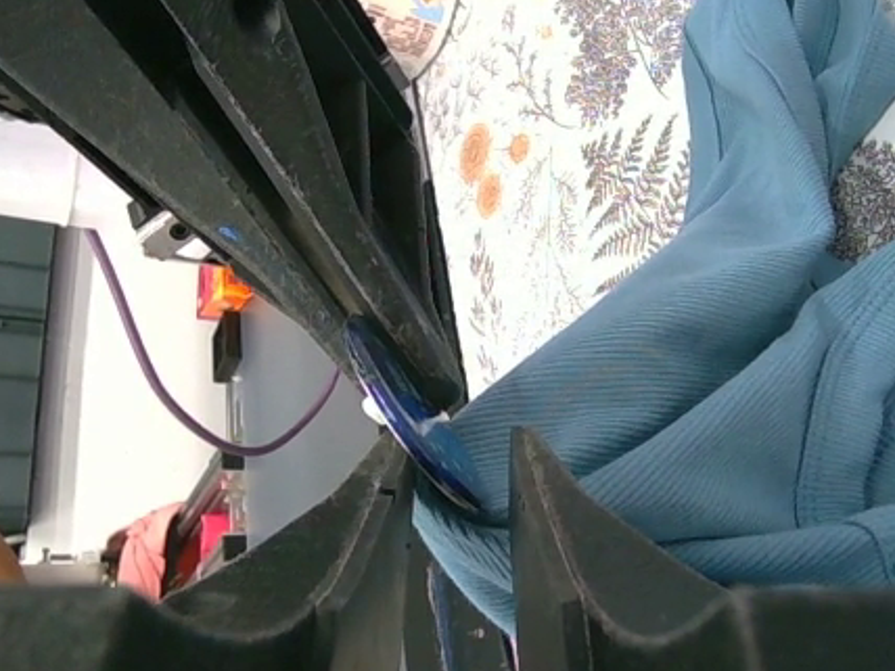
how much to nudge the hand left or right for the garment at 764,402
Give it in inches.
Probably 3.0 in right.
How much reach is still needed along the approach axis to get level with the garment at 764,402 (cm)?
It's 3.8 cm.
